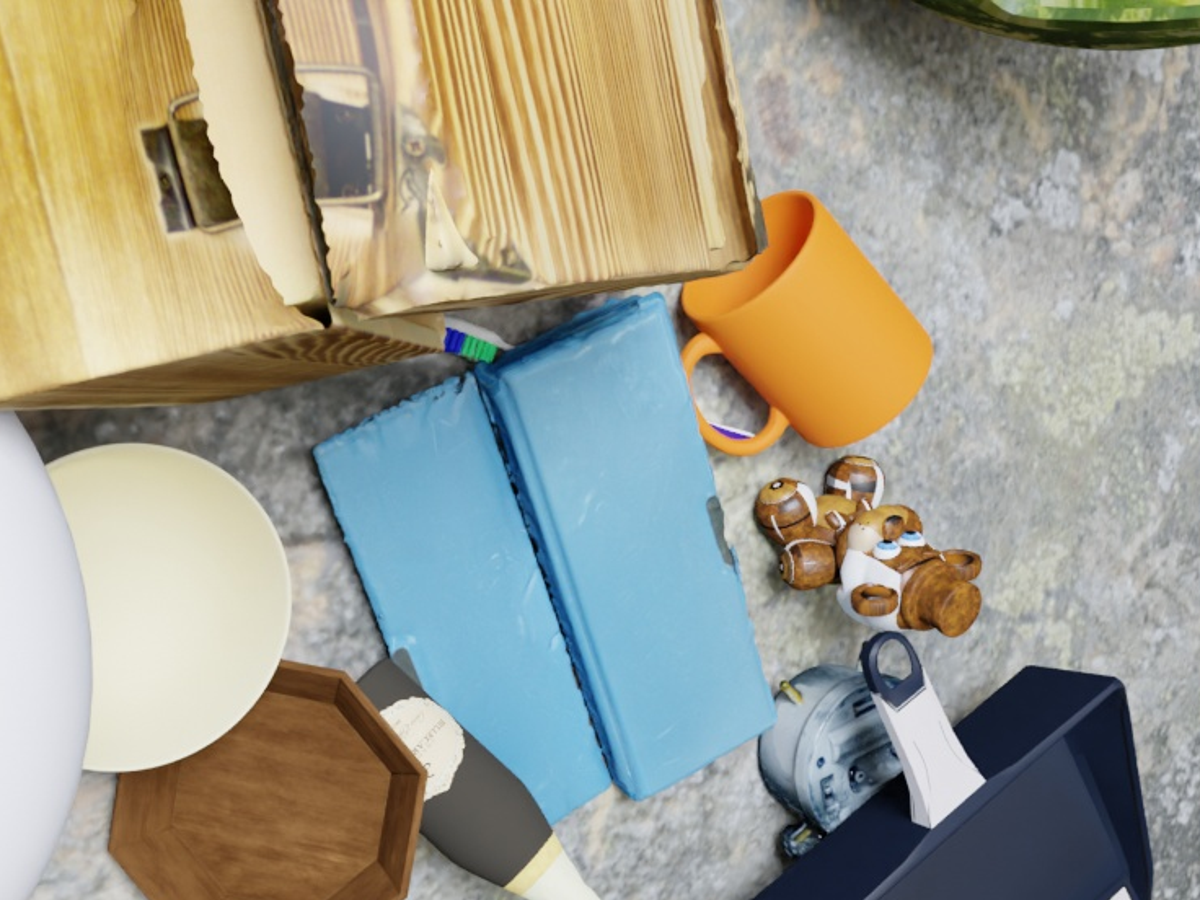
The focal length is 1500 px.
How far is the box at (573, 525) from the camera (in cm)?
68.2
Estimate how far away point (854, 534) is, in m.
0.702
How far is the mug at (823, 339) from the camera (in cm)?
70.3
